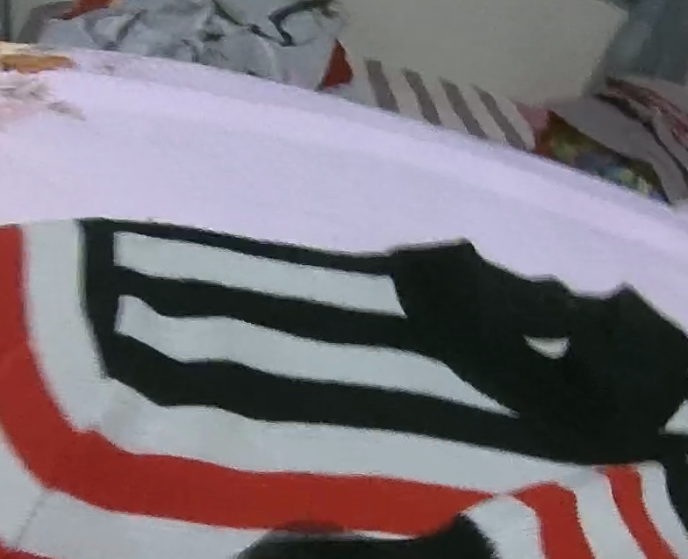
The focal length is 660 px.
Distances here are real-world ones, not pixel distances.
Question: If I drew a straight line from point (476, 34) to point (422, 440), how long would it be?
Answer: Straight line: 171.7 cm.

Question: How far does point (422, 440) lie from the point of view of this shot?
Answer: It's 19.7 cm away.

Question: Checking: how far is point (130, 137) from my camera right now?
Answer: Roughly 31.6 cm from the viewpoint.

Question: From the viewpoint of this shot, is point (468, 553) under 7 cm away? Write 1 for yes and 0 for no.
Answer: 0

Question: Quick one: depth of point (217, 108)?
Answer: Around 37.4 cm.

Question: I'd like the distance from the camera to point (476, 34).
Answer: Close to 170.9 cm.

